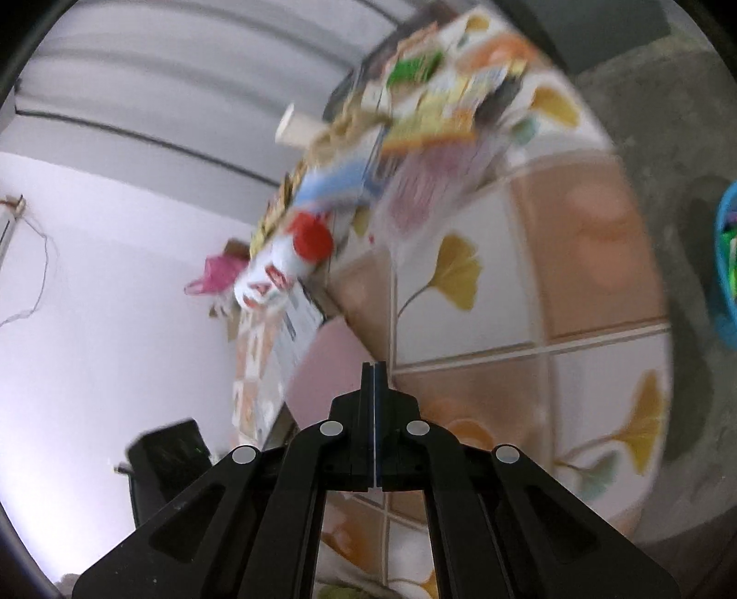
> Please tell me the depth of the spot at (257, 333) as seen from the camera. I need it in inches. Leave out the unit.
15.7
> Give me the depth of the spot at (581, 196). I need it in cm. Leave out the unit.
9.3
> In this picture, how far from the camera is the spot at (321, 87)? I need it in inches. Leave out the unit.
32.3
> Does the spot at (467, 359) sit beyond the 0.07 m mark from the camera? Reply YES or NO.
YES
